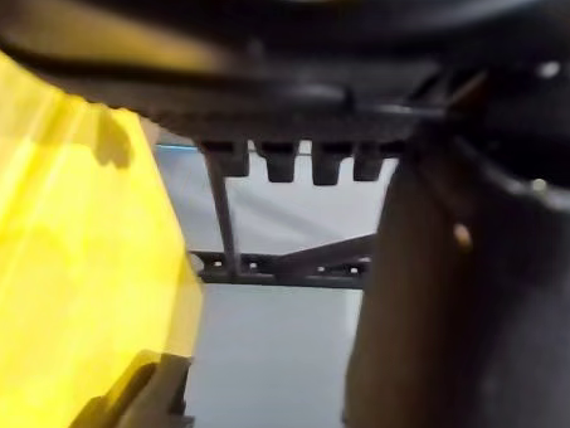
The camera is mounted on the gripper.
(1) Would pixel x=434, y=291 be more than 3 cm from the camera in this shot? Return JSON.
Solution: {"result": true}
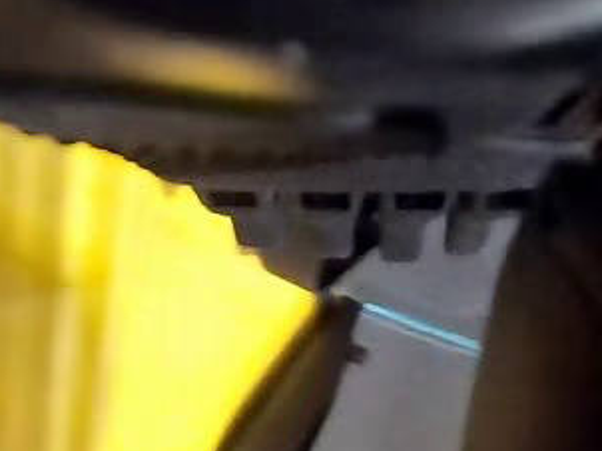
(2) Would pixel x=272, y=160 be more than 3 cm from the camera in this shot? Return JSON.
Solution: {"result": true}
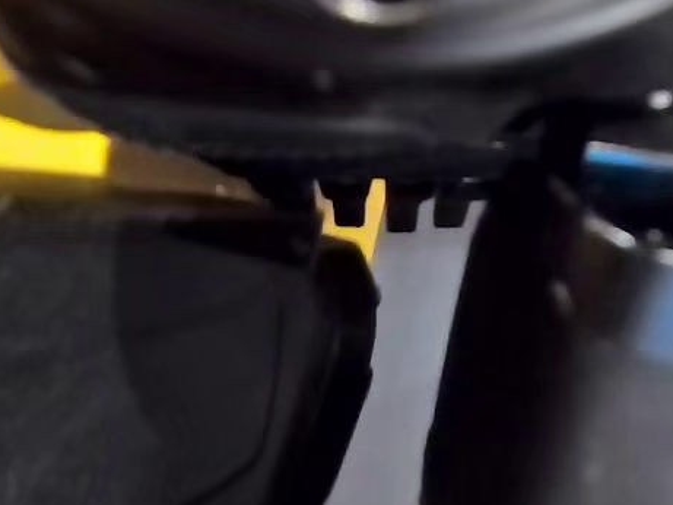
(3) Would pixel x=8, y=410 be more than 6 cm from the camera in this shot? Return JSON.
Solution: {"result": true}
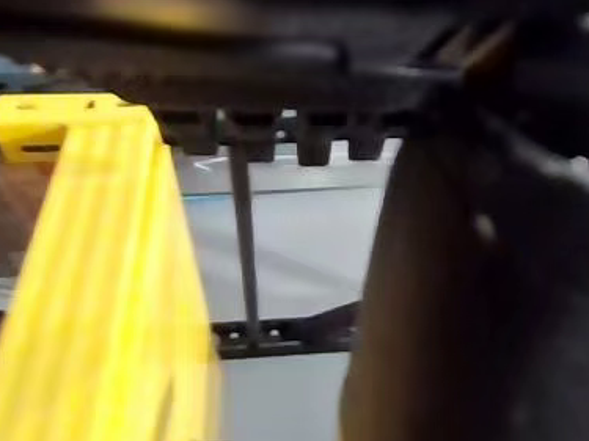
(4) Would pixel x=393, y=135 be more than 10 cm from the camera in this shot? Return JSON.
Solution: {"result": false}
